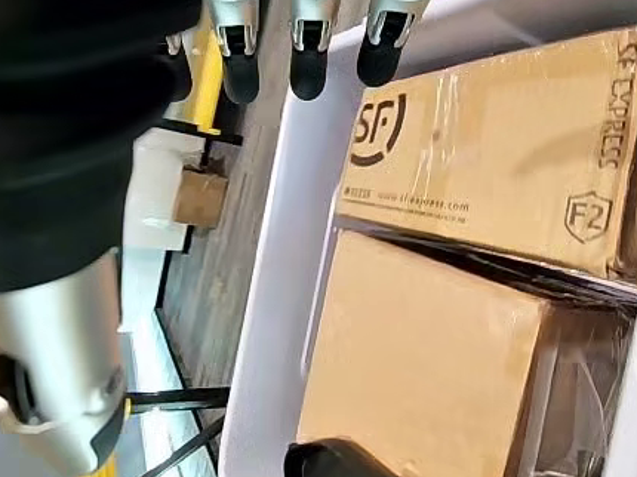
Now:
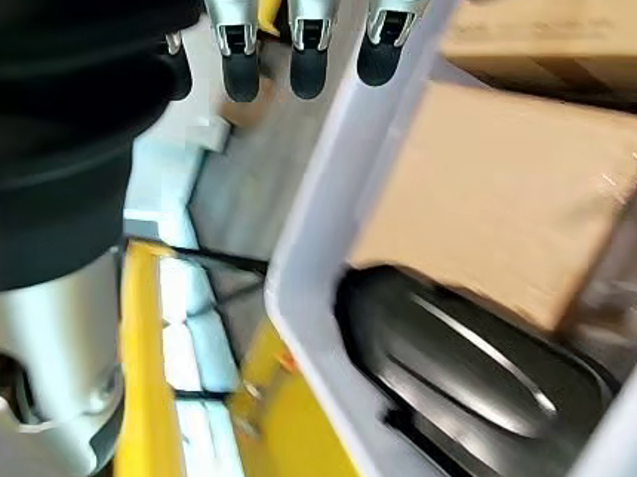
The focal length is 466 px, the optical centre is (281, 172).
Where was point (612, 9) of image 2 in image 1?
[469, 191]
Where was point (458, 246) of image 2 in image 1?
[390, 420]
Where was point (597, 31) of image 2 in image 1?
[462, 211]
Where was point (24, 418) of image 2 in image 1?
on the gripper
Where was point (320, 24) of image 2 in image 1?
on the gripper
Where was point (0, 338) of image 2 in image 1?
on the gripper
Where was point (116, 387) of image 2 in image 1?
on the gripper
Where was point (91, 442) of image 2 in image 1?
on the gripper
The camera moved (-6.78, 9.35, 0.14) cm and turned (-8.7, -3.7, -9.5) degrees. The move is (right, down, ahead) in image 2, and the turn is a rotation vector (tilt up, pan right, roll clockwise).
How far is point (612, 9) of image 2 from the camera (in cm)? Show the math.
Match in image 1: (469, 191)
Lens distortion: small
Without the rotation = (469, 191) rotated by (8.7, 3.7, 9.5) degrees = (505, 154)
Shift in y = 154 - 9 = 145 px
Pixels from centre = 154 - 172 = -18 px
Depth = (focal length × move down - pixels from centre × move ahead) / shift = (466 × 9.35 - (-18) × 0.14) / 145 = (4357.1 - (-2.52)) / 145 = 4359.62 / 145 = 30.1 cm
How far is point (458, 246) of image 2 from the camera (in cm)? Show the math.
Match in image 1: (390, 420)
Lens distortion: small
Without the rotation = (390, 420) rotated by (8.7, 3.7, 9.5) degrees = (379, 354)
Shift in y = 354 - 246 = 108 px
Pixels from centre = 354 - 172 = 182 px
Depth = (focal length × move down - pixels from centre × move ahead) / shift = (466 × 9.35 - 182 × 0.14) / 108 = (4357.1 - 25.48) / 108 = 4331.62 / 108 = 40.1 cm
